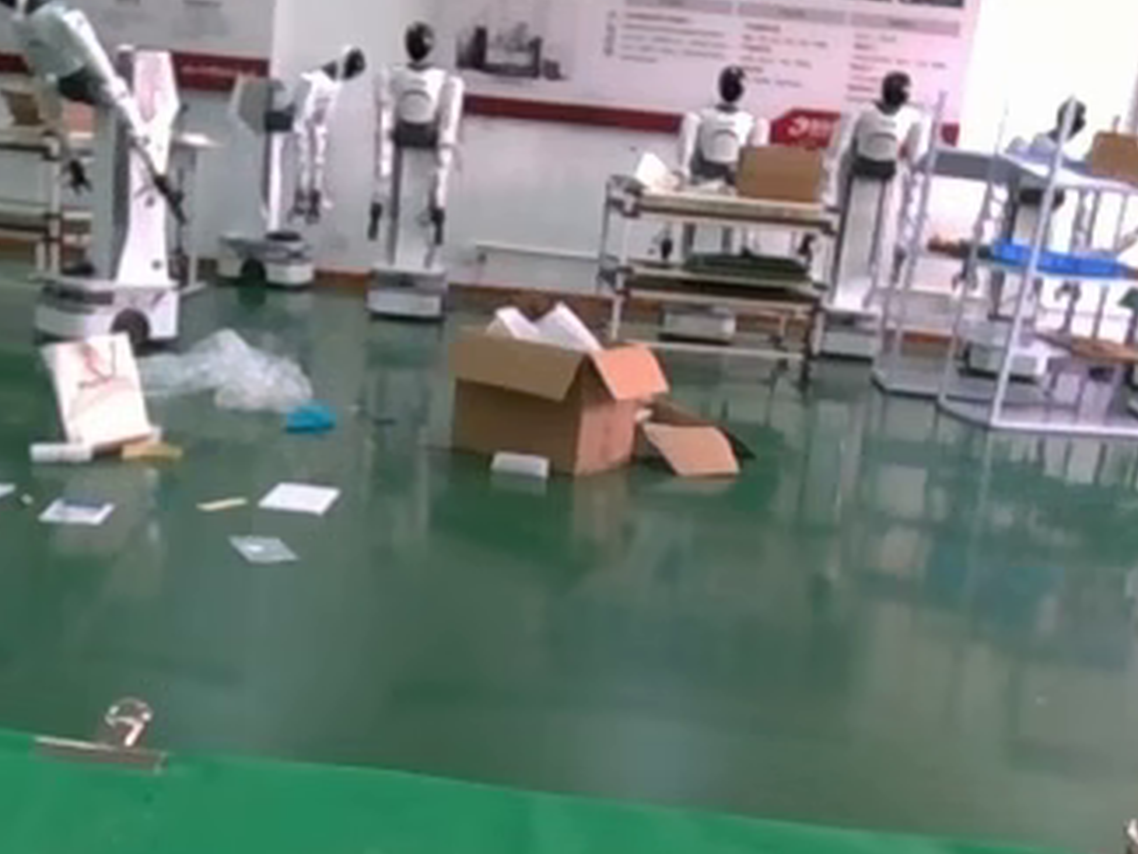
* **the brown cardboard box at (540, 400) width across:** 0.36 m.
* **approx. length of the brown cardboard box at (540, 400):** 0.57 m.
